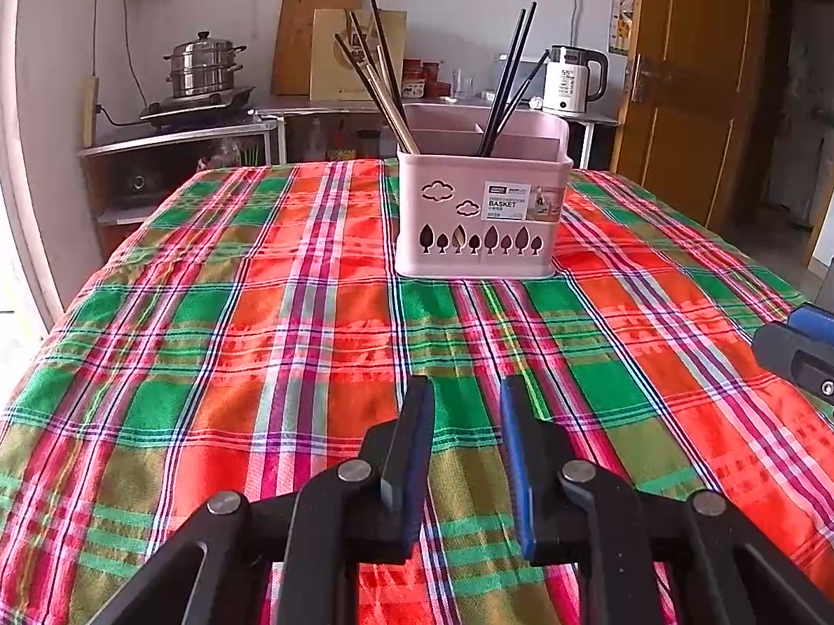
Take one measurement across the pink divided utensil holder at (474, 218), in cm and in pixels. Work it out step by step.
True span ≈ 13.8 cm
Edges: (399, 189), (563, 194)
Span in pixels = √((563 − 399)² + (194 − 189)²) = 164 px
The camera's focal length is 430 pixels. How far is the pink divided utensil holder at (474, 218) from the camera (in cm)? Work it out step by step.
Depth = focal length × true span / span in pixels = 430 × 13.8 / 164 = 36.2 cm
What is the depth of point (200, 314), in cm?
29.1
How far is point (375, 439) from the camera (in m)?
0.10
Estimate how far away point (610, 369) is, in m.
0.29
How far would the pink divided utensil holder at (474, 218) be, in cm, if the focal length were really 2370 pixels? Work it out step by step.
Depth = focal length × true span / span in pixels = 2370 × 13.8 / 164 = 199.4 cm
